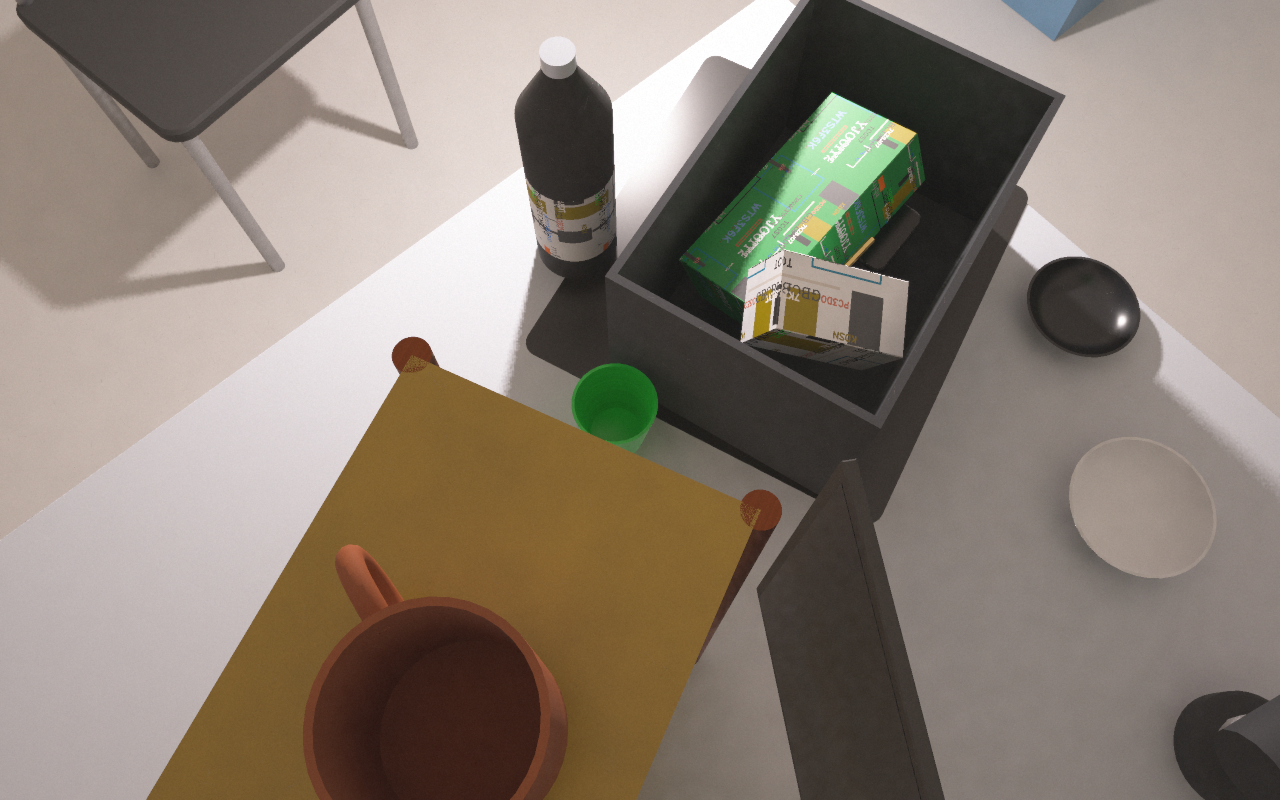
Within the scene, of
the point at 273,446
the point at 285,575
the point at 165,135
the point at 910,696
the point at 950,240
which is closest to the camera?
the point at 285,575

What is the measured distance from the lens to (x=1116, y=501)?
98.6cm

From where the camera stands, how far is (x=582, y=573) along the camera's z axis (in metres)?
0.411

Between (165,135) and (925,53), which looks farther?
(165,135)

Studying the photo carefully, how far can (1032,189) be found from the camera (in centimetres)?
203.8

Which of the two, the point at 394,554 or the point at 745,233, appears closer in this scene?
the point at 394,554

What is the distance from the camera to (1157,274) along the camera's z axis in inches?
77.49

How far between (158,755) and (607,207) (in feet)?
2.177

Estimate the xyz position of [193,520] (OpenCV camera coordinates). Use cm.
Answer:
(-44.5, 12.0, 97.6)

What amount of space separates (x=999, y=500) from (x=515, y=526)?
2.326 ft

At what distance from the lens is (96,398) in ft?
6.092

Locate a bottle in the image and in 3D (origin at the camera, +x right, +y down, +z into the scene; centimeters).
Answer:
(568, 163), at (-6.4, -21.0, 87.2)

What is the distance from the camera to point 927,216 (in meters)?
1.103

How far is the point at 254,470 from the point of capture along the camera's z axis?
995 mm

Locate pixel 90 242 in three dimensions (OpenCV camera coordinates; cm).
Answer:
(-110.8, -31.8, 197.7)

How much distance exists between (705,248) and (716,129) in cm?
10.8

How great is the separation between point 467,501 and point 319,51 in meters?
2.011

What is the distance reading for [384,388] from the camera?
102.8 centimetres
